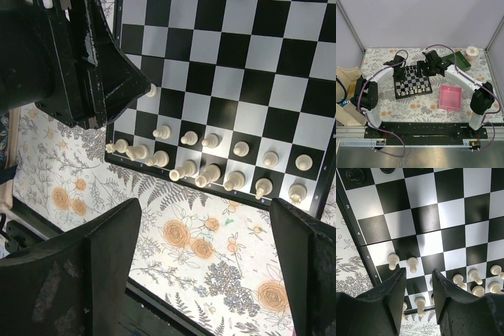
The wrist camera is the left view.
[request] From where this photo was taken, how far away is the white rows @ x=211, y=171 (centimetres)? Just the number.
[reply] 30.5
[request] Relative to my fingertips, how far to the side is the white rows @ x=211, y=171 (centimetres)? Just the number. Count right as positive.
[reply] 0.7
